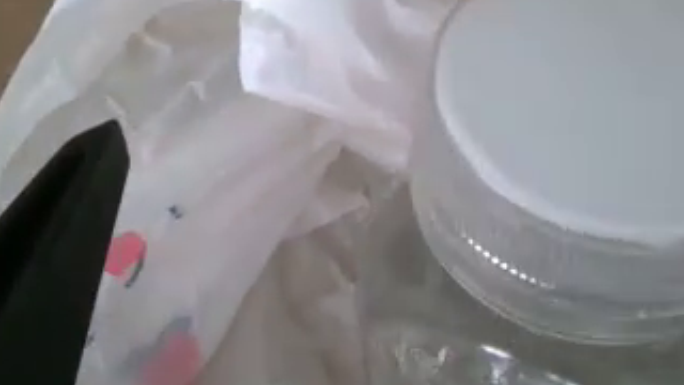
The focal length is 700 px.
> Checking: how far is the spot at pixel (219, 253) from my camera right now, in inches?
~9.2 inches
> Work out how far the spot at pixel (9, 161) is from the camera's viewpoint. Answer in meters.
~0.185 meters
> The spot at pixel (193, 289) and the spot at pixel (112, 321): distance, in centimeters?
~2.9 centimeters
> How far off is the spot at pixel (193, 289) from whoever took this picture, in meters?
~0.233 meters
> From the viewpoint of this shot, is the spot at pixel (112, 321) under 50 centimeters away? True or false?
true
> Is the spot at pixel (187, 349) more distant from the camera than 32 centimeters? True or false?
false
